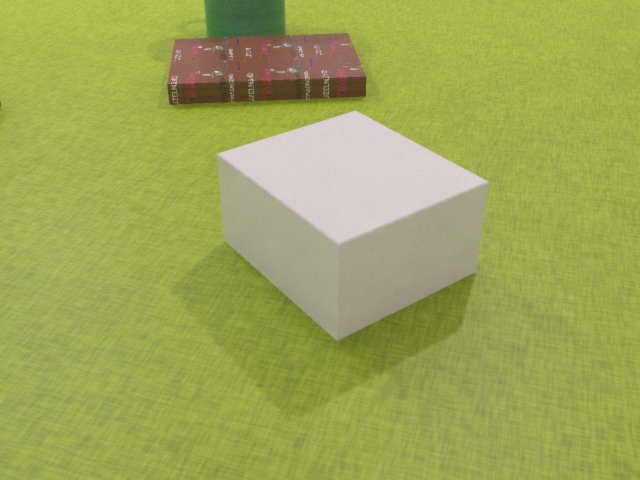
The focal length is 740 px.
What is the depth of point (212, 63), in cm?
72.9
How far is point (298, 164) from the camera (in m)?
0.456
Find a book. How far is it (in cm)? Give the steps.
Pixel: (264, 69)
Endpoints: (169, 71), (360, 64)
Apparent size = sqrt((360 - 169)^2 + (71 - 64)^2) = 191 px
Actual size ≈ 18.4 cm
Distance = focal length * actual size / apparent size = 740 * 18.4 / 191 = 71.3 cm
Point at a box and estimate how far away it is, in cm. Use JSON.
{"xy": [351, 218], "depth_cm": 40.4}
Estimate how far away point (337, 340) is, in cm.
42.1
